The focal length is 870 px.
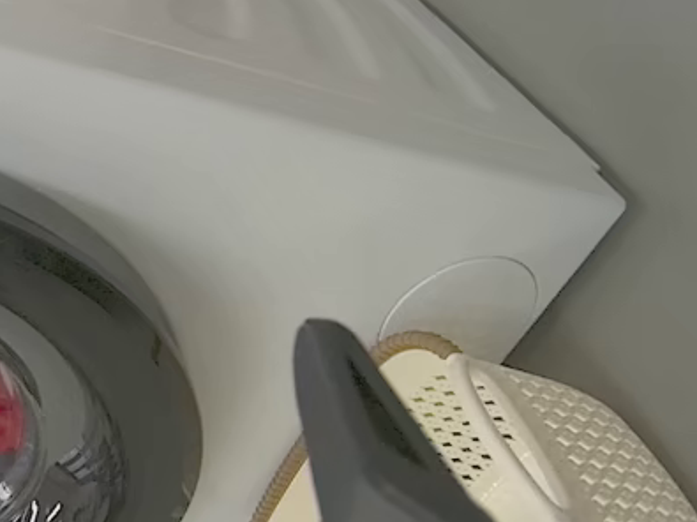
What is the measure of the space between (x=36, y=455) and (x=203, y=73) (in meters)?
0.314

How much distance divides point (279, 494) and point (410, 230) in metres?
0.242

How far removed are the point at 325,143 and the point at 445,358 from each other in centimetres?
14.5

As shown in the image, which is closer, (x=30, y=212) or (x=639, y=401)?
(x=30, y=212)

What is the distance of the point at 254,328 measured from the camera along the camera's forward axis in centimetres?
56.9

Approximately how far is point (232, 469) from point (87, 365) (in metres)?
0.203

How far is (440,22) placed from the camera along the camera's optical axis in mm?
865

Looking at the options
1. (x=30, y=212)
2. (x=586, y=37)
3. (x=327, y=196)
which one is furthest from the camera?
(x=586, y=37)

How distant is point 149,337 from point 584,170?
0.315 meters

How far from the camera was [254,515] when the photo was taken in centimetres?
68.0

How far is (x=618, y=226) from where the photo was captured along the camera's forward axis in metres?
0.658

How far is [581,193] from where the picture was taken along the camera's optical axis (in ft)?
1.968

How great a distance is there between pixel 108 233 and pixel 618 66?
0.397 m

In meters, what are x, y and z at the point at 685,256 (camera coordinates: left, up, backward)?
(-0.201, 0.002, -0.614)

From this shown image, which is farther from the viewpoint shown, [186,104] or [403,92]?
[403,92]

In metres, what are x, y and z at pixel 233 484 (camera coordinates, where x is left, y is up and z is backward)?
(0.087, -0.172, -0.666)

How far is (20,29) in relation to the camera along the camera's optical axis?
416mm

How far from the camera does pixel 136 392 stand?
0.509m

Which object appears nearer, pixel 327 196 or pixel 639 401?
pixel 327 196

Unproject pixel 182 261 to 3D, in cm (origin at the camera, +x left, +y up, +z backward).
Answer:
(9.8, 0.0, -51.4)

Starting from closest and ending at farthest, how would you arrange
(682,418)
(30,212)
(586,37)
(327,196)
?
(30,212) < (327,196) < (682,418) < (586,37)

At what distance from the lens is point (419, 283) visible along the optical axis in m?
0.595

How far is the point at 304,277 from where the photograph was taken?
1.823 ft
